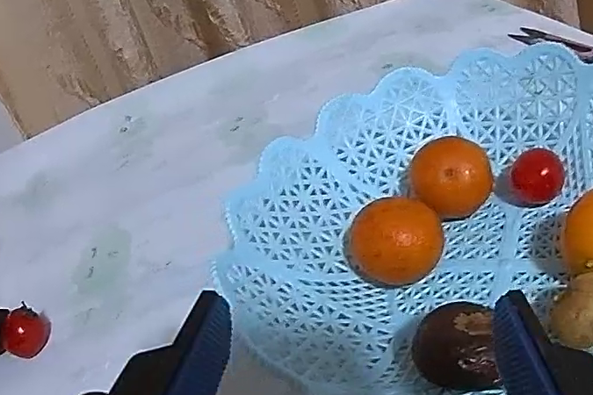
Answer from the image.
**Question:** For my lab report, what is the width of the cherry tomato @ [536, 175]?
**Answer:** 2.6 cm

